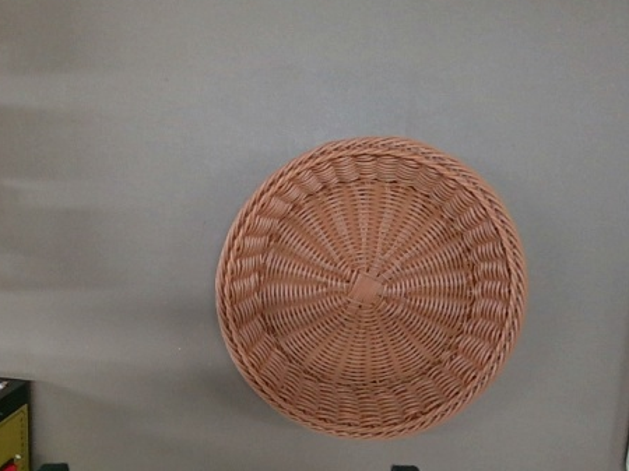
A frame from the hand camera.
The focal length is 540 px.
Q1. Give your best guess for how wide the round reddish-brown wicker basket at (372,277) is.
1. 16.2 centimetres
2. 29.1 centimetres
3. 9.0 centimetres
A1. 2

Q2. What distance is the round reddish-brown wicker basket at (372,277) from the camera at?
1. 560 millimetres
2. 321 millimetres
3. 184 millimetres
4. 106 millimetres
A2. 1

